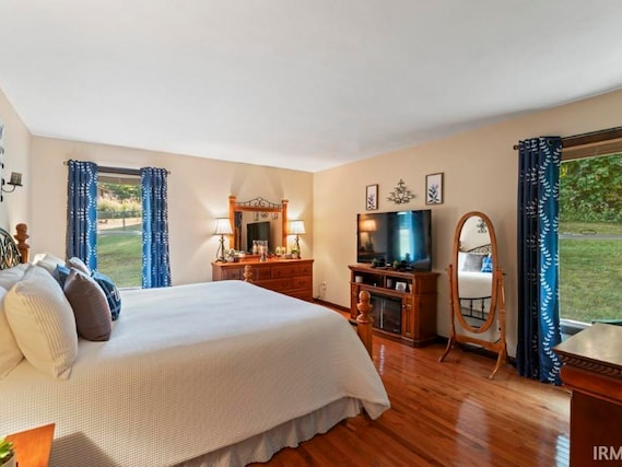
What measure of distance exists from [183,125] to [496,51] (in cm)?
276

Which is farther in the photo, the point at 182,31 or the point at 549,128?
the point at 549,128

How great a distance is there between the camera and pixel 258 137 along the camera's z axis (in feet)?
12.0

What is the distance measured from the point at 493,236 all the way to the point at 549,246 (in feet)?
1.47

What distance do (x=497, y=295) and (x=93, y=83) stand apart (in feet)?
12.8

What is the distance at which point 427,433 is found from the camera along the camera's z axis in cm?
208

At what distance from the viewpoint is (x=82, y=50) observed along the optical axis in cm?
189

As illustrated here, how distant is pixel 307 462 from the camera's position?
1.79m

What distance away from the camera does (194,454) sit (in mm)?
1513

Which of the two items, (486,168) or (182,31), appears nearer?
(182,31)

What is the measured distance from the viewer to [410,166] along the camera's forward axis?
4189 mm

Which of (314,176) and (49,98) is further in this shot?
(314,176)

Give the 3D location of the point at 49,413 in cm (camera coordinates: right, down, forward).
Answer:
(-105, 73, 123)

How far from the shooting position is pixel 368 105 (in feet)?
9.28

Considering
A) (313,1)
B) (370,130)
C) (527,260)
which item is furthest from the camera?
(370,130)

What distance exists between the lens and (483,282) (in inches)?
130

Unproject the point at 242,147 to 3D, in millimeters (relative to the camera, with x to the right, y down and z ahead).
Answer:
(-900, -1117, 4070)

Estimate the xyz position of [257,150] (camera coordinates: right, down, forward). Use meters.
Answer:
(-0.73, -1.12, 4.25)

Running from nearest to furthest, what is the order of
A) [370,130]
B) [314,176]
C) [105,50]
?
[105,50] → [370,130] → [314,176]

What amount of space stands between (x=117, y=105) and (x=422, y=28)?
2.50 meters

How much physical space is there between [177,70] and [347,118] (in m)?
1.62

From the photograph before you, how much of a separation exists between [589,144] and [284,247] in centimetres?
391

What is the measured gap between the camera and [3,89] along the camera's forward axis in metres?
2.38
